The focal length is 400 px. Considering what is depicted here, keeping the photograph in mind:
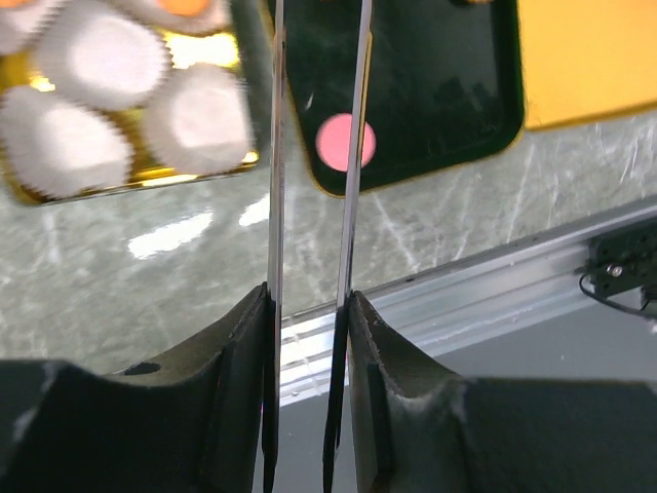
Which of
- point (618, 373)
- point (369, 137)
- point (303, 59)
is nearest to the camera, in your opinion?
point (303, 59)

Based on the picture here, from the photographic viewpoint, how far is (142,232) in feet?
1.120

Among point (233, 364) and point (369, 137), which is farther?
point (369, 137)

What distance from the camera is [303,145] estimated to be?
31.0cm

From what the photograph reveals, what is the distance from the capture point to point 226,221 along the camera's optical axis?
13.62 inches

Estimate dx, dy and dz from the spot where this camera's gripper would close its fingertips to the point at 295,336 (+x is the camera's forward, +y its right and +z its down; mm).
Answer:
(246, -25, 68)

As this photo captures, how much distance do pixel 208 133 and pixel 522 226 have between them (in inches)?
11.56

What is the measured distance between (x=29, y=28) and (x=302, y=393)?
0.376m

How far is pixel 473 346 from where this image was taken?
422mm

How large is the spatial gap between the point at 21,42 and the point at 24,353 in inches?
10.64

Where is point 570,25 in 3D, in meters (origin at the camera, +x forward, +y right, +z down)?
(0.316, 0.194, -0.178)

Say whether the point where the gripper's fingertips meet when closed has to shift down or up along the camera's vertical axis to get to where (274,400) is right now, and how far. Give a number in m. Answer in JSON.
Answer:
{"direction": "down", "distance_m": 0.030}

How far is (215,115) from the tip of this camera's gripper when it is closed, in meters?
0.214

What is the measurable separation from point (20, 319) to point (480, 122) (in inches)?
17.34

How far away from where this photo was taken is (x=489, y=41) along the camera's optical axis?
31.3cm

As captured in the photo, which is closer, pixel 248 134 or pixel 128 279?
pixel 248 134

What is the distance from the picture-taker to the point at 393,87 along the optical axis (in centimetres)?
31.8

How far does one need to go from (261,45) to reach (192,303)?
0.746 feet

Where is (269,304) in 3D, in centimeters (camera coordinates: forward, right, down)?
(12.4, -1.8, 1.7)

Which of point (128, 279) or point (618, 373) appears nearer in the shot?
point (128, 279)

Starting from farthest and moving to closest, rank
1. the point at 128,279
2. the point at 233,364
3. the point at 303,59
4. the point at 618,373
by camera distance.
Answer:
the point at 618,373
the point at 128,279
the point at 303,59
the point at 233,364

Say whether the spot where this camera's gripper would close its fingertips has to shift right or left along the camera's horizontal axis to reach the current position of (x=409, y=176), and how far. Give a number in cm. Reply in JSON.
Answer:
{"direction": "right", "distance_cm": 7.3}

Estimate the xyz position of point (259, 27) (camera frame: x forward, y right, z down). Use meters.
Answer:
(0.295, -0.050, -0.164)

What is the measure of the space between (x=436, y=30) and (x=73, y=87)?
26.6 cm

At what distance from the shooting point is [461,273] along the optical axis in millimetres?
390

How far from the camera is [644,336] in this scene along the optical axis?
1.459 ft

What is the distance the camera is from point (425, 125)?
1.088 feet
